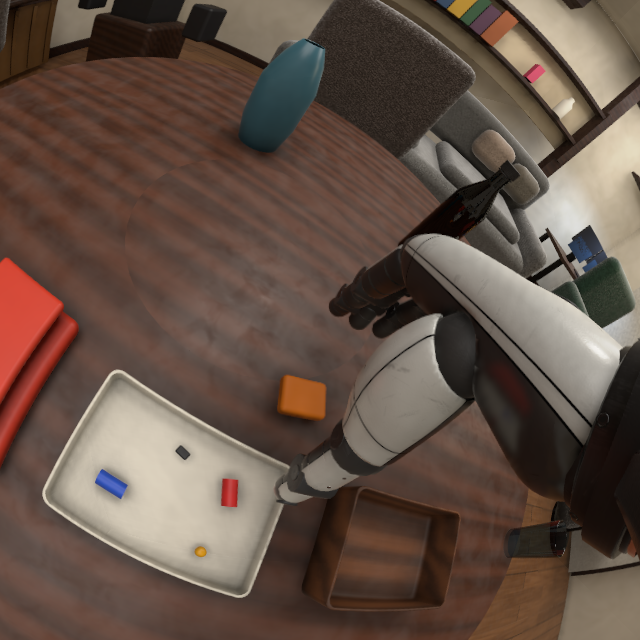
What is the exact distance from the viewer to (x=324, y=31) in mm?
634

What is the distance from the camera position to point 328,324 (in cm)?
38.0

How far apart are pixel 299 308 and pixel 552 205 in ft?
13.64

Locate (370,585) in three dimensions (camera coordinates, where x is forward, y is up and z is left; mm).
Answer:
(240, -282, -54)

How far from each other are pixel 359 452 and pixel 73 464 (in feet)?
0.74

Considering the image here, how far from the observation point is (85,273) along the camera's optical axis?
0.804 feet

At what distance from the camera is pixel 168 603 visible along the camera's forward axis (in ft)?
0.50

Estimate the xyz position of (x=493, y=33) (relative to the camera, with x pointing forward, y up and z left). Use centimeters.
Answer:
(146.1, 236.2, -143.0)

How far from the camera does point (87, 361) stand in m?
0.22

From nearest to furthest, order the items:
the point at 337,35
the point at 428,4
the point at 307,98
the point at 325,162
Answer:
the point at 307,98 → the point at 325,162 → the point at 337,35 → the point at 428,4

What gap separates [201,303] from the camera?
0.996 feet

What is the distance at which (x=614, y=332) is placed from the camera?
7.720ft

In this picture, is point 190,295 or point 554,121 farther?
point 554,121

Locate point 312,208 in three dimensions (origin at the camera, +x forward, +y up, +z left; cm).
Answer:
(47.6, 18.0, 1.2)

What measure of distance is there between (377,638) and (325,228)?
564 millimetres

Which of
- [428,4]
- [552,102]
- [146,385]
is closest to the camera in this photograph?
[146,385]

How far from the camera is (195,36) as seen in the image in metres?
1.06

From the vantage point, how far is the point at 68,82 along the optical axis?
0.32 metres

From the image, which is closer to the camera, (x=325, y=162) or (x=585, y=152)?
(x=325, y=162)

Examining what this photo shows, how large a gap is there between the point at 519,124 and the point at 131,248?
12.475 ft

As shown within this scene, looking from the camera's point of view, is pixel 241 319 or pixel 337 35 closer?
pixel 241 319

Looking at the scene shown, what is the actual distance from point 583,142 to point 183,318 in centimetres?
352.9
